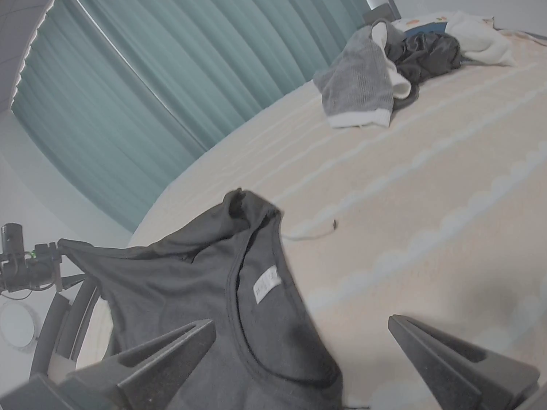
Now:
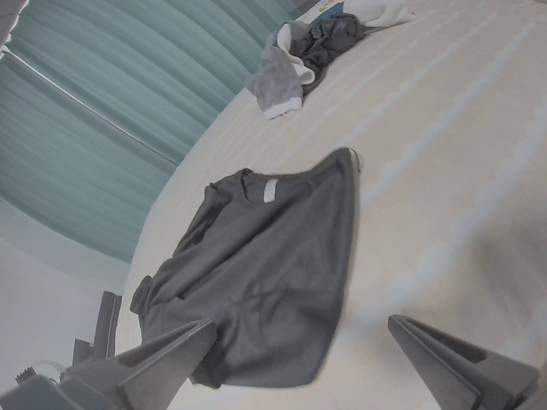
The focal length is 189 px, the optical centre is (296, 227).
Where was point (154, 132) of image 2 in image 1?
[191, 111]
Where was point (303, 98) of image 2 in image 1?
[392, 114]
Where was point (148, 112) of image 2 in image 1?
[191, 89]
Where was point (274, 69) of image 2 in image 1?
[361, 67]
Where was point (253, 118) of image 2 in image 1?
[311, 122]
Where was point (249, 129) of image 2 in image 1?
[305, 133]
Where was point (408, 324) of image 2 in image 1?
on the gripper
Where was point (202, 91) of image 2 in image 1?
[251, 83]
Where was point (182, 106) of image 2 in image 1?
[227, 93]
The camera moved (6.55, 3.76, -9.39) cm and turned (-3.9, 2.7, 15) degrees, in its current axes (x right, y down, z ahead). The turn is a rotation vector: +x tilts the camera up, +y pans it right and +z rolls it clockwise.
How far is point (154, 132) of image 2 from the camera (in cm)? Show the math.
In image 1: (191, 111)
Lens distortion: too large to triangulate
Depth by eye ≈ 123.3 cm
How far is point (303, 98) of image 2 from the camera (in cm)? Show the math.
In image 1: (392, 114)
Lens distortion: too large to triangulate
Depth by eye ≈ 32.6 cm
